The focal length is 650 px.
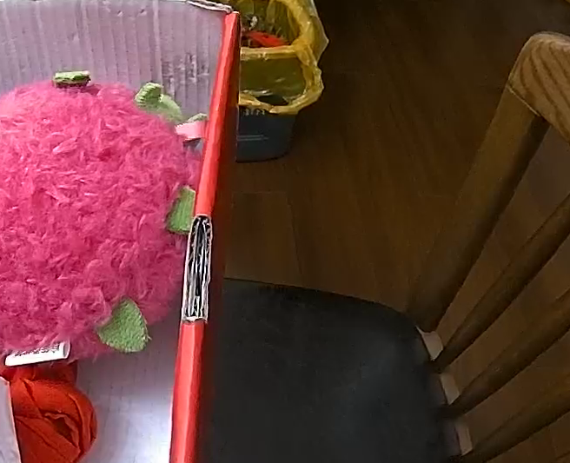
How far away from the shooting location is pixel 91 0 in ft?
0.654

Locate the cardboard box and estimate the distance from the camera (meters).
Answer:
[195,312], 0.144 meters

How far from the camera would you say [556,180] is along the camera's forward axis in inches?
55.49

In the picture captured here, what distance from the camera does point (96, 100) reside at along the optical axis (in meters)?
0.180

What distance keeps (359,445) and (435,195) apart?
0.833m

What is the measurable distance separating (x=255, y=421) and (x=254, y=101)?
745 mm

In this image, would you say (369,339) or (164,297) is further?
(369,339)

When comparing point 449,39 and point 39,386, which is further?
point 449,39

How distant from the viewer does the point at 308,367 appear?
608 millimetres

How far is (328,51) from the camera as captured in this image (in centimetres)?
159.5

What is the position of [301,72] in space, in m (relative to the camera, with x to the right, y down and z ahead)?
(0.036, -0.288, 1.158)

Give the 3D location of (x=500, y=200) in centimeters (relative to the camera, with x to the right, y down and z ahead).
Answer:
(17.2, -2.9, 50.1)

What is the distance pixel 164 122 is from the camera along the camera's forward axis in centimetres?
19.4

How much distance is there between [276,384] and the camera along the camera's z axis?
59.3cm

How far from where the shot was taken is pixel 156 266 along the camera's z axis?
0.588 ft

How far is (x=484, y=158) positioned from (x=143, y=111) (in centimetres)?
36.1

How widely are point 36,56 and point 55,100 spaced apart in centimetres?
4.8

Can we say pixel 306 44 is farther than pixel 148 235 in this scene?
Yes
